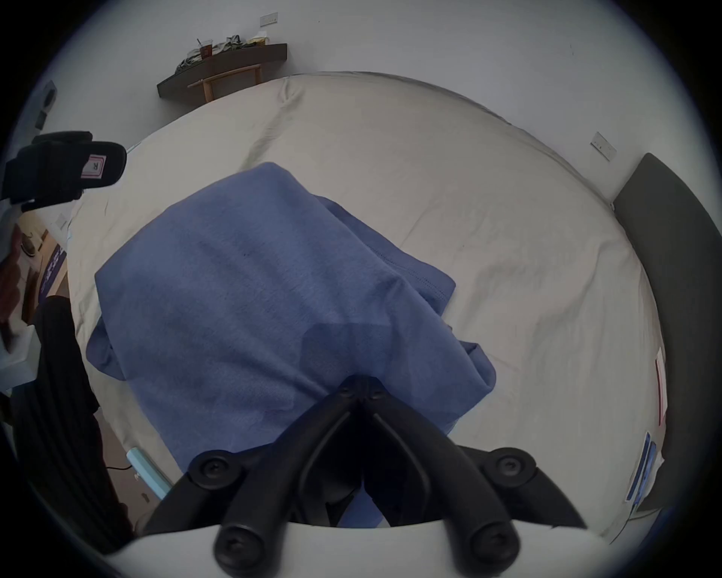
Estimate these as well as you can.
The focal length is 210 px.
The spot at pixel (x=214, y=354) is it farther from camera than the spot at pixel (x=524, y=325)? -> No
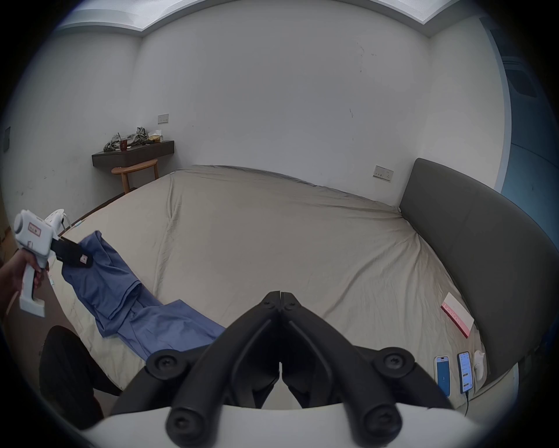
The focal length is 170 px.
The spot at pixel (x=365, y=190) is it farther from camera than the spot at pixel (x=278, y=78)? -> Yes
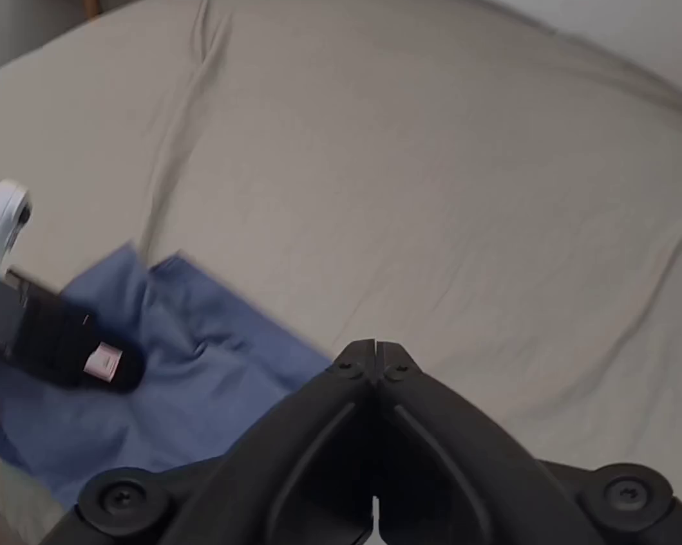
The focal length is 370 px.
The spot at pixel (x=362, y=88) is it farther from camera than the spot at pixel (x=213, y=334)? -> Yes
